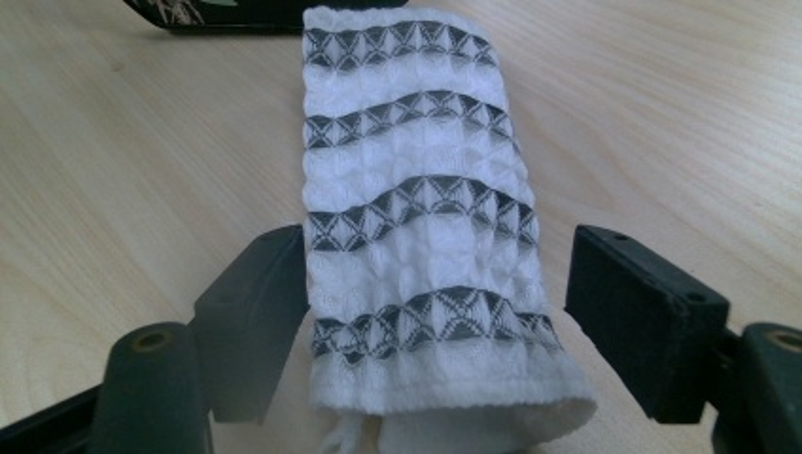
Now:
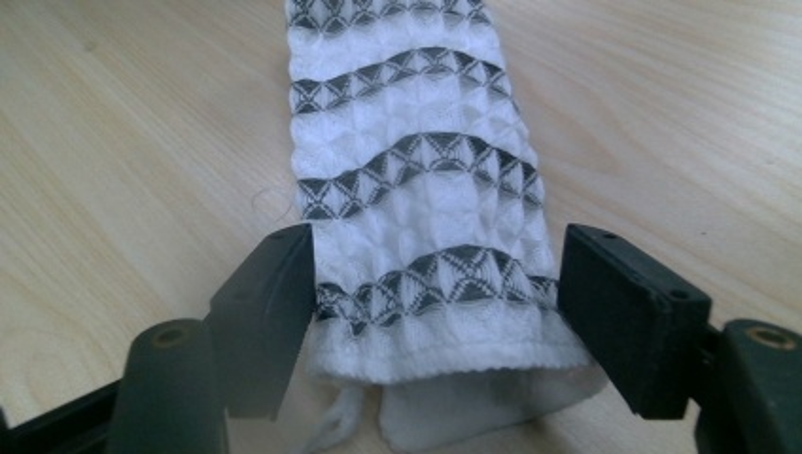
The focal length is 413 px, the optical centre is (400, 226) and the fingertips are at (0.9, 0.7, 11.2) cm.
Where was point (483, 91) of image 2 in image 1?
[485, 134]
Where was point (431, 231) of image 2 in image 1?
[428, 271]
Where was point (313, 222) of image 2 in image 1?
[320, 252]
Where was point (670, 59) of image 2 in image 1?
[667, 100]
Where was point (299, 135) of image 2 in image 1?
[311, 169]
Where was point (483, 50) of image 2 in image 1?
[487, 91]
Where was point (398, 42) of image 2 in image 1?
[407, 82]
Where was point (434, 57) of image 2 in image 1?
[440, 100]
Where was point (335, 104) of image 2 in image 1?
[346, 141]
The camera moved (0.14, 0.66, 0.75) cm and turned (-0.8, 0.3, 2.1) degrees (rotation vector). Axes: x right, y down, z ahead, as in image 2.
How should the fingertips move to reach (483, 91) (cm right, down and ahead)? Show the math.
In image 1: (485, 134)
Lens distortion: small
Without the rotation = (485, 134) rotated by (0.8, -0.3, -2.1) degrees = (479, 125)
Shift in y = 125 - 91 = 34 px
Pixels from centre = 125 - 226 = -101 px
Depth = (focal length · move down - pixels from centre · move ahead) / shift = (413 · 0.66 - (-101) · 0.75) / 34 = (272.58 - (-75.75)) / 34 = 348.33 / 34 = 10.2 cm
Right of the camera = (x - centre x) · depth / focal length = (483 - 400) · 10.2 / 413 = 2.0 cm
Down from the camera = (y - centre y) · depth / focal length = (91 - 226) · 10.2 / 413 = -3.3 cm
From the fingertips = (right, down, depth) - fingertips = (2.0, -3.3, 10.2) - (0.9, 0.7, 11.2) = (1.1, -4.0, -1.0) cm
Between the fingers? no
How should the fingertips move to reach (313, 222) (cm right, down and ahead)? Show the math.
In image 1: (320, 252)
Lens distortion: small
Without the rotation = (320, 252) rotated by (0.8, -0.3, -2.1) degrees = (319, 249)
Shift in y = 249 - 222 = 27 px
Pixels from centre = 249 - 226 = 23 px
Depth = (focal length · move down - pixels from centre · move ahead) / shift = (413 · 0.66 - 23 · 0.75) / 27 = (272.58 - 17.25) / 27 = 255.33 / 27 = 9.5 cm
Right of the camera = (x - centre x) · depth / focal length = (313 - 400) · 9.5 / 413 = -2.0 cm
Down from the camera = (y - centre y) · depth / focal length = (222 - 226) · 9.5 / 413 = -0.1 cm
From the fingertips = (right, down, depth) - fingertips = (-2.0, -0.1, 9.5) - (0.9, 0.7, 11.2) = (-2.9, -0.8, -1.7) cm
Between the fingers? maybe
